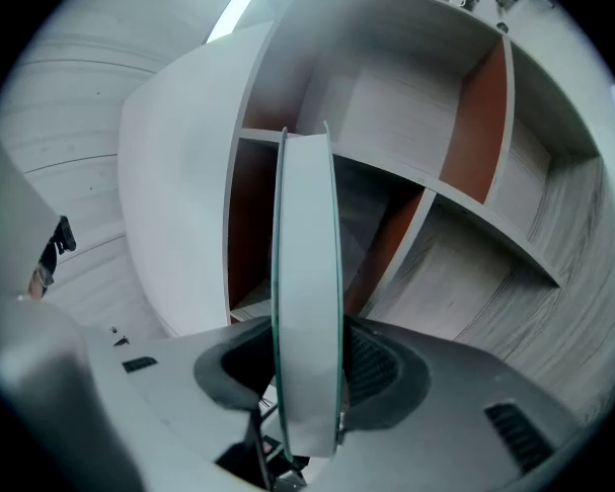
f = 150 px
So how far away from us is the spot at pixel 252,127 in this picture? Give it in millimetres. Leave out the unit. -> 156
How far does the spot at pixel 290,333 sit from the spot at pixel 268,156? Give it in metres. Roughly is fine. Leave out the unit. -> 0.24
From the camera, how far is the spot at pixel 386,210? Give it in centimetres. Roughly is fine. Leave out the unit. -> 24
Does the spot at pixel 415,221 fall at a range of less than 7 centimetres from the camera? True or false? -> false
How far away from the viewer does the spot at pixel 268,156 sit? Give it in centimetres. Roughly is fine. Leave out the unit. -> 22
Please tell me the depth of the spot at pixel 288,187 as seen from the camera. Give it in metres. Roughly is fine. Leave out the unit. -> 0.10
